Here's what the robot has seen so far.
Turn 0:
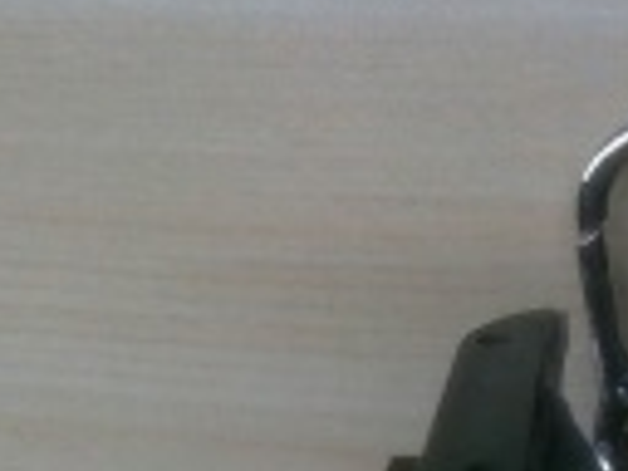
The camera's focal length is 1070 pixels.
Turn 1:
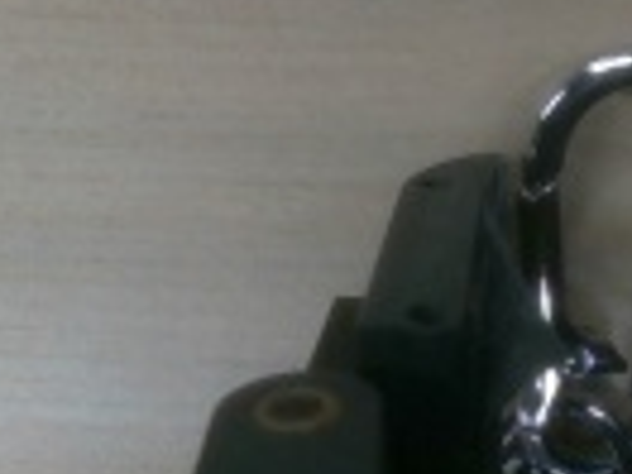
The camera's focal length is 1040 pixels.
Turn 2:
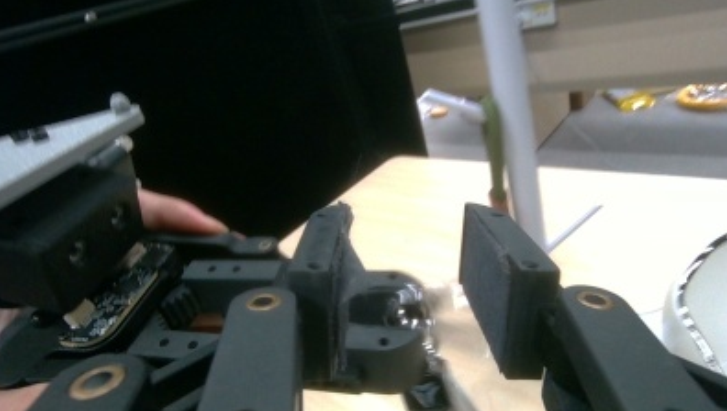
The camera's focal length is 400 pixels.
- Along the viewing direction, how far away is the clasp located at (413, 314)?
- 128 mm
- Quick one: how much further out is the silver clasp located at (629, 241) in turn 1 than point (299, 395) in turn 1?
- 23 mm
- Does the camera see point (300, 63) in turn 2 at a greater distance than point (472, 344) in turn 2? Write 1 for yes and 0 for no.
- 1
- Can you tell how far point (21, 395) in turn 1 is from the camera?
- 123 mm
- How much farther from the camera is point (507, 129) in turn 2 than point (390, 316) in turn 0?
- 99 mm
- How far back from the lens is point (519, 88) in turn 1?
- 100 mm
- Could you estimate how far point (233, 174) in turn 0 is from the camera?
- 145 mm
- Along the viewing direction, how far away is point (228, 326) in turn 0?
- 148 mm
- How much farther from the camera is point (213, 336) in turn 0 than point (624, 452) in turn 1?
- 59 mm
